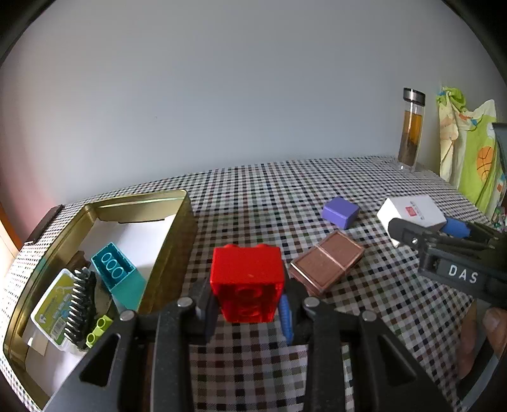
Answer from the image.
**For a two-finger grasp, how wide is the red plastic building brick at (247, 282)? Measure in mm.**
Best guess: 31 mm.

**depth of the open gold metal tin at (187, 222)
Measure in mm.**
The depth is 205 mm.

